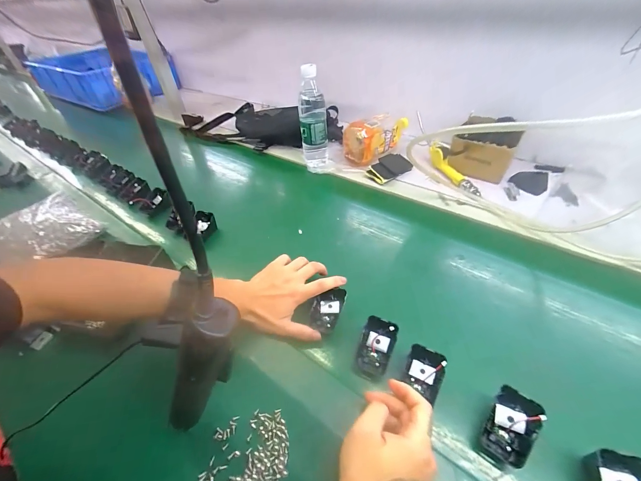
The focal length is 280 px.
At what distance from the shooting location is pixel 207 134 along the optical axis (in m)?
0.928

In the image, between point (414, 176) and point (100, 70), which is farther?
point (100, 70)

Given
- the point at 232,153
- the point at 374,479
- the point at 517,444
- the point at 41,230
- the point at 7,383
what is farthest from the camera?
the point at 232,153

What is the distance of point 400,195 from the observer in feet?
2.110

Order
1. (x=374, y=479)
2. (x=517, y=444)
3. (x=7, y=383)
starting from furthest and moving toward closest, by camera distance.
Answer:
1. (x=7, y=383)
2. (x=517, y=444)
3. (x=374, y=479)

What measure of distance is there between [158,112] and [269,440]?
144.8 cm

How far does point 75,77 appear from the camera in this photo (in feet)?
3.690

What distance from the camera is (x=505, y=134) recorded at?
24.18 inches

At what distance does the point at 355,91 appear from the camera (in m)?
0.863

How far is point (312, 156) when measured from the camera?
0.725m

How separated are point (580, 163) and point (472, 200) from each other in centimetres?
30.2

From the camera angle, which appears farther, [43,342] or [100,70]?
[100,70]

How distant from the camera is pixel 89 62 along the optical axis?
1.077 metres

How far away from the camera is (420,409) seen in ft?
0.908

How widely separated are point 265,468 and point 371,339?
0.190 meters

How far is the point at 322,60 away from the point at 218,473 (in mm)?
991

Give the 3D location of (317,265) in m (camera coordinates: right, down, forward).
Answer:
(-0.004, 0.039, 0.452)

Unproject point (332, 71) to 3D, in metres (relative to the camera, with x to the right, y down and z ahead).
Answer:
(0.037, -0.513, 0.860)

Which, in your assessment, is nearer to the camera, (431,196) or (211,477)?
(211,477)

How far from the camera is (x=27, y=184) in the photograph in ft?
2.544

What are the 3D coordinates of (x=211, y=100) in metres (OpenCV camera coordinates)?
(-0.496, -0.636, 1.289)

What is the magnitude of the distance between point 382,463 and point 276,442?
13.3 centimetres

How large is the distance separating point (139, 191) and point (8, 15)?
1.929m
